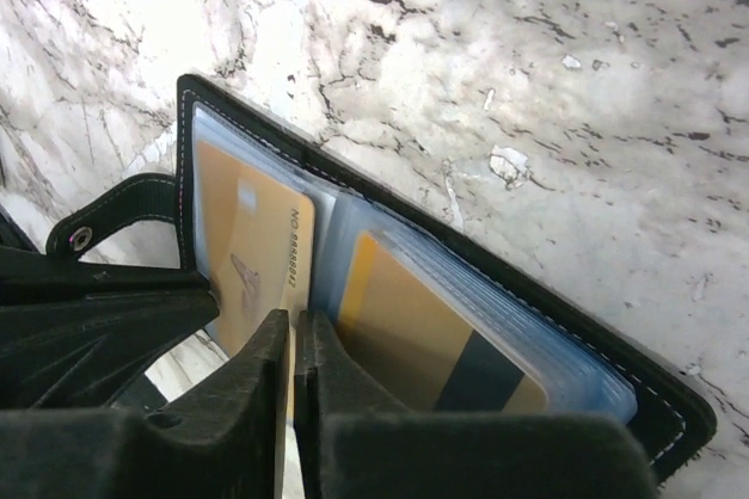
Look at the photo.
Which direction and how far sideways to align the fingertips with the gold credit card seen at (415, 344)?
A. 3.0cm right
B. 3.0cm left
A

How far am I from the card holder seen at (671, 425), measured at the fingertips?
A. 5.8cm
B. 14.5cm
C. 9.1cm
C

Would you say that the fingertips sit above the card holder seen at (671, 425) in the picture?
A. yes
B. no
A

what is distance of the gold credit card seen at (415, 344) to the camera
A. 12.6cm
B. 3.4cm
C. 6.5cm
A

